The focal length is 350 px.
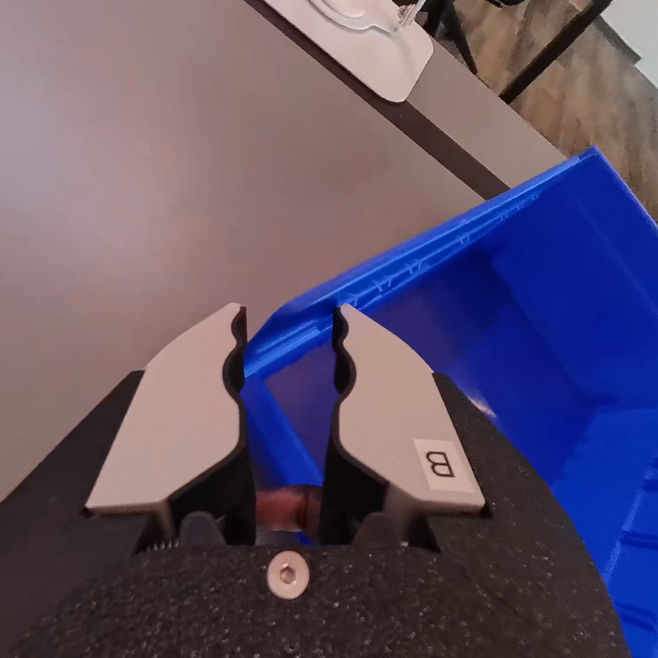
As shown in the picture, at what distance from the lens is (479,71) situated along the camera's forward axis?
6.989ft

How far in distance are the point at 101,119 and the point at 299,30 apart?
222mm

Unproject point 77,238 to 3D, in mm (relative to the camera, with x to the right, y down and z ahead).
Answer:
(-138, -49, 178)

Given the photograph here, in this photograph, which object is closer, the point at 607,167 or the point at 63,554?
the point at 63,554

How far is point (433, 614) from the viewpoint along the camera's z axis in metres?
0.048

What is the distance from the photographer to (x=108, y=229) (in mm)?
188

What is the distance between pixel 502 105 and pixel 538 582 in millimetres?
546

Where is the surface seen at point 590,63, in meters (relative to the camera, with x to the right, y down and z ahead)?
(2.011, -2.085, 3.015)

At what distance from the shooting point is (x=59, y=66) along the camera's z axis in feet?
0.673

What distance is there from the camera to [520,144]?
450mm

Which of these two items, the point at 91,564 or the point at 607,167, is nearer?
the point at 91,564

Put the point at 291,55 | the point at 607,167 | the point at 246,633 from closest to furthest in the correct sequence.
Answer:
the point at 246,633
the point at 607,167
the point at 291,55

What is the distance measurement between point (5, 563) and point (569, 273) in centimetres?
36.4

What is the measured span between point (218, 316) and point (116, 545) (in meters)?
0.072

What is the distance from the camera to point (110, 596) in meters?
0.044

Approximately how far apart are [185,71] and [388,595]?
324 mm

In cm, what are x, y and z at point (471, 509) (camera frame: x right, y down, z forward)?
(2.5, 3.2, 6.6)

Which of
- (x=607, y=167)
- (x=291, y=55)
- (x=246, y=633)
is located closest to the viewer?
(x=246, y=633)

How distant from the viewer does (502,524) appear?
64mm

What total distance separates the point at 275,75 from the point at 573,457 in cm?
39.6

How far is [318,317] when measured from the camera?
14.5cm

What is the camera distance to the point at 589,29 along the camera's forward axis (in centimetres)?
332.1
